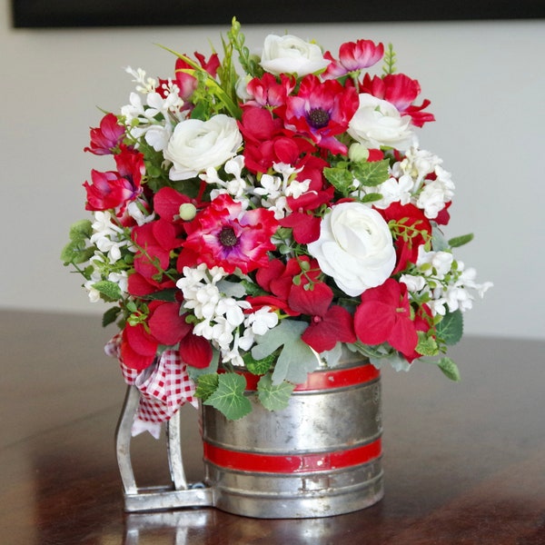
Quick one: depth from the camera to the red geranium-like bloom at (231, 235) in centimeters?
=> approximately 95.9cm
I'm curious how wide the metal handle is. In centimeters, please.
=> approximately 4.5cm
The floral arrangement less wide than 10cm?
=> no
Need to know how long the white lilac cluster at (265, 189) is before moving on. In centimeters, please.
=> approximately 6.6cm
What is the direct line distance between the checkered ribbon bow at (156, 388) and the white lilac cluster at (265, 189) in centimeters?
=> approximately 15.8cm
